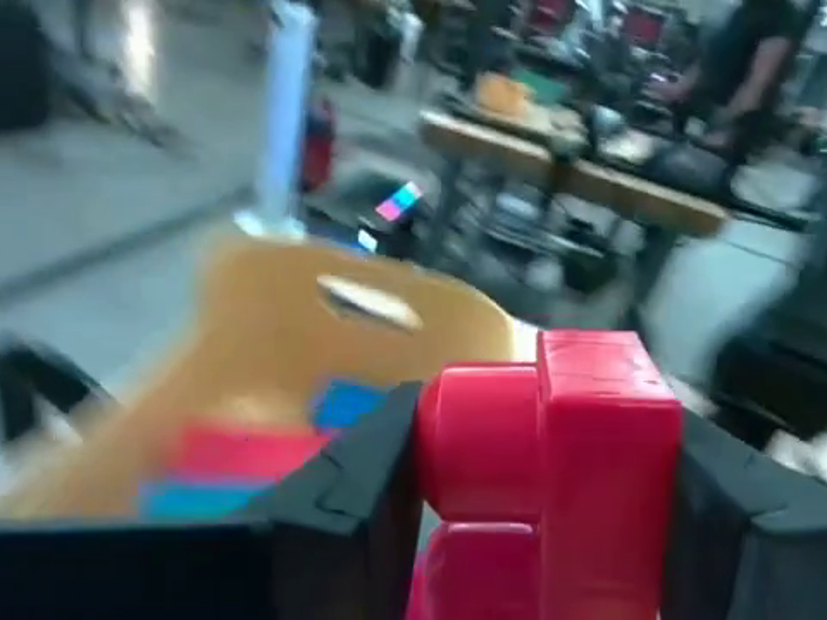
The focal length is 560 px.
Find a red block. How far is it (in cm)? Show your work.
Location: (550, 436)
Edges: (421, 473), (673, 478)
Apparent size = sqrt((673 - 421)^2 + (478 - 473)^2) = 252 px
True size ≈ 3.8 cm
Distance = focal length * true size / apparent size = 560 * 3.8 / 252 = 8.4 cm
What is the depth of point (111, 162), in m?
2.70
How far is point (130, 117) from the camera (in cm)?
317.1
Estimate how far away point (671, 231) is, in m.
1.35
